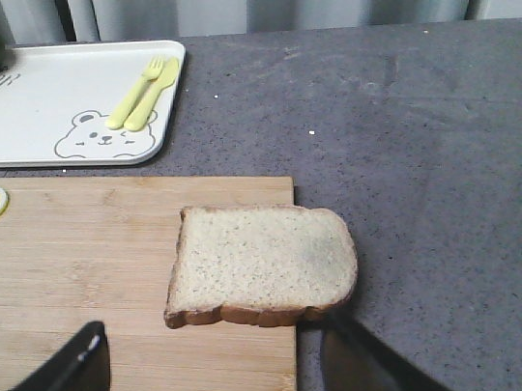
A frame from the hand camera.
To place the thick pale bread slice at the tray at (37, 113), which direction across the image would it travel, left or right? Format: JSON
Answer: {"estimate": "left"}
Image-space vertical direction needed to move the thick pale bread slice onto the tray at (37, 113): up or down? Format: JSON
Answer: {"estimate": "up"}
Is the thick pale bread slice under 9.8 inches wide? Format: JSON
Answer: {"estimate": true}
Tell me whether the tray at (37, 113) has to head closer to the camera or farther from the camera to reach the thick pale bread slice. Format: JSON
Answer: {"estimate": "closer"}
